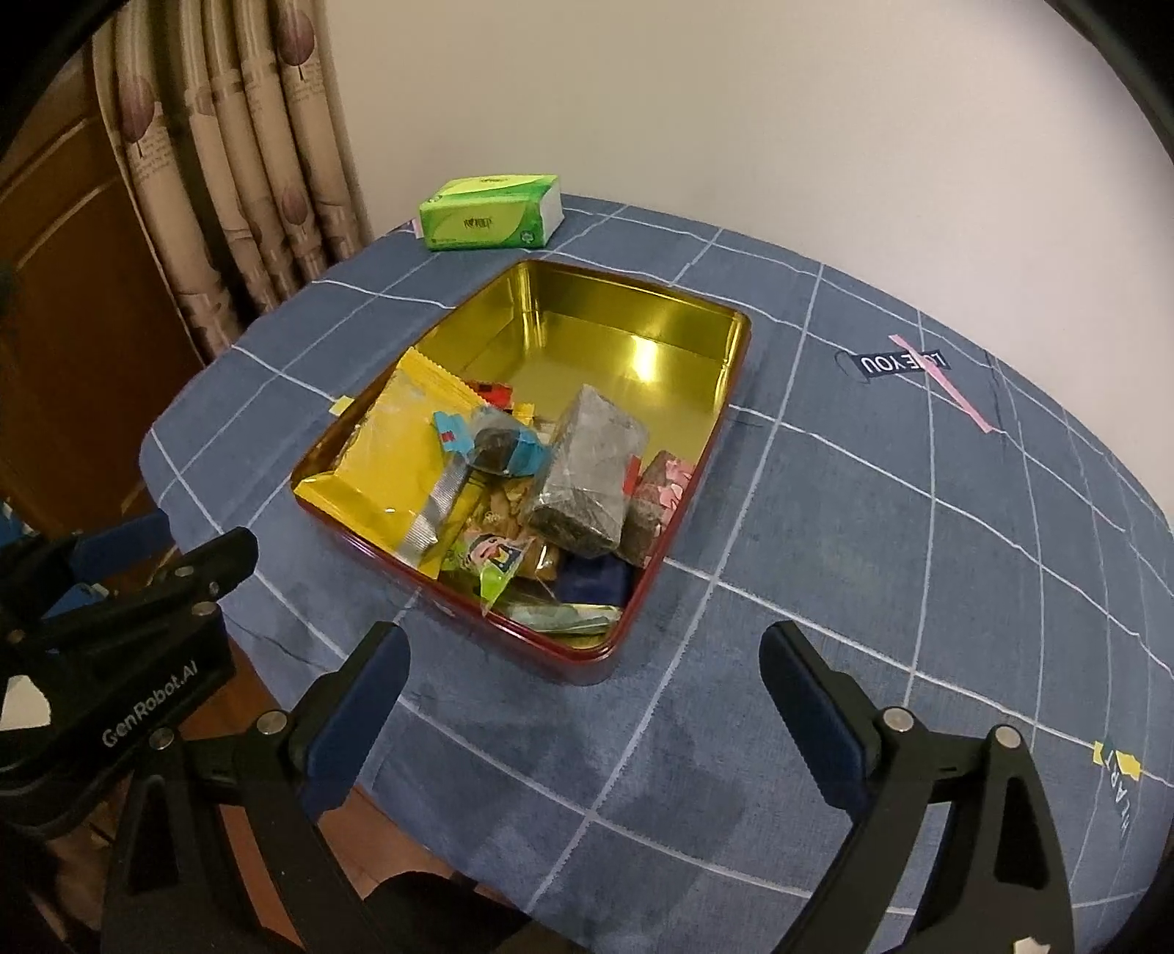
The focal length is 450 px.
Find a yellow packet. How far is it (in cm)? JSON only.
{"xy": [389, 470], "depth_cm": 17.6}
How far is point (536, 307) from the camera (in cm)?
32.9
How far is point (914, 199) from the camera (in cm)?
29.7
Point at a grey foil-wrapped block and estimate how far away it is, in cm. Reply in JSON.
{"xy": [587, 470], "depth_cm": 17.1}
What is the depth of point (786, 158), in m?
0.35
